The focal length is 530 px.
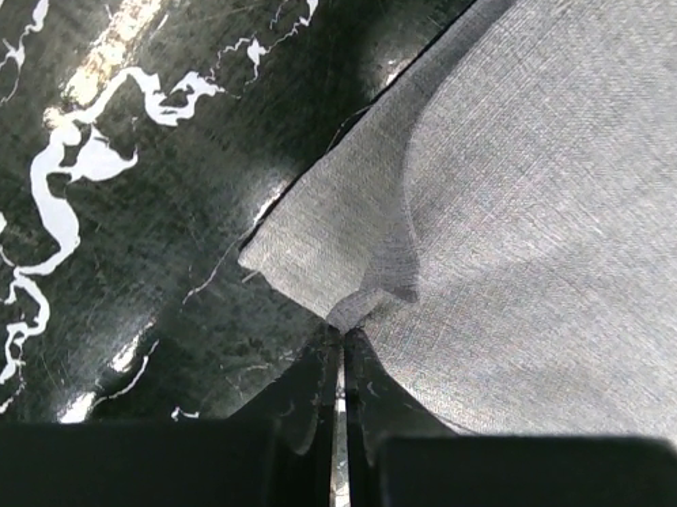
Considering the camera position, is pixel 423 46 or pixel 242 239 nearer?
pixel 423 46

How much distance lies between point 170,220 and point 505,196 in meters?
0.111

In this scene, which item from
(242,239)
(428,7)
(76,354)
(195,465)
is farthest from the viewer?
(76,354)

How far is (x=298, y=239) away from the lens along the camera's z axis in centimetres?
18.4

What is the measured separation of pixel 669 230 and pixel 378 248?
10.5 centimetres

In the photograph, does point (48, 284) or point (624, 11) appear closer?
point (624, 11)

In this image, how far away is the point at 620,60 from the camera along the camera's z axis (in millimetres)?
154

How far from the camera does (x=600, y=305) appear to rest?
20.0 centimetres

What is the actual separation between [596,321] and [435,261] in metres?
0.074

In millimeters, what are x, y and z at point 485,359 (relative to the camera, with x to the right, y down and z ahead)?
(58, 42, 206)

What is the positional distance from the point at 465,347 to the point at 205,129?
0.122 meters

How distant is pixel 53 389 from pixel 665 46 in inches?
9.94

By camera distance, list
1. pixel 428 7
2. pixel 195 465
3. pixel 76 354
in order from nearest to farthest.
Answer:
1. pixel 195 465
2. pixel 428 7
3. pixel 76 354

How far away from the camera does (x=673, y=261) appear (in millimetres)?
194

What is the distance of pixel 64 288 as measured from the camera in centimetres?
19.3

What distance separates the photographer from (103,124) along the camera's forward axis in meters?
0.161

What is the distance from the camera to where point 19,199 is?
17.3 cm

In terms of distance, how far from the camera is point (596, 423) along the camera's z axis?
0.227 m

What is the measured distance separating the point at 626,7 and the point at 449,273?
0.095m

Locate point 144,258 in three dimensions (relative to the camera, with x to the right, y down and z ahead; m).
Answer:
(-0.068, 0.002, 0.187)

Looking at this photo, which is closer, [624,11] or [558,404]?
[624,11]

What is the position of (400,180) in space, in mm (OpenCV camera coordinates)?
(20, -24, 173)

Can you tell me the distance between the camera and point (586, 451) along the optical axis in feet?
0.106
